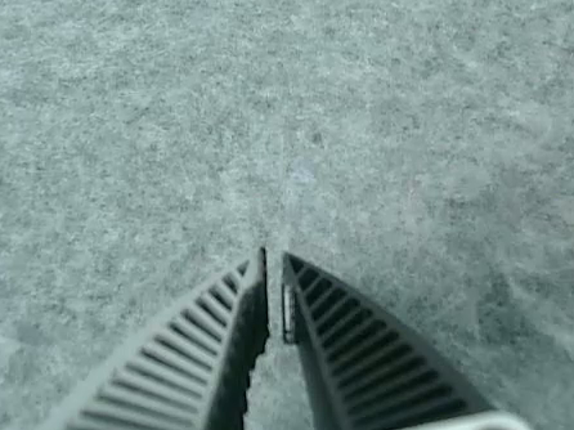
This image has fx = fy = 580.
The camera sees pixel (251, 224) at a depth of 19.0 centimeters.
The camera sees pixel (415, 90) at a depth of 21.1 centimeters.
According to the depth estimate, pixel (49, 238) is 19.1 centimeters from the camera.
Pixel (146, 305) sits 18.1 centimeters from the camera.
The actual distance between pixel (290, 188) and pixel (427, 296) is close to 5.8 centimeters.
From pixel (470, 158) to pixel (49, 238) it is 14.1 centimeters.
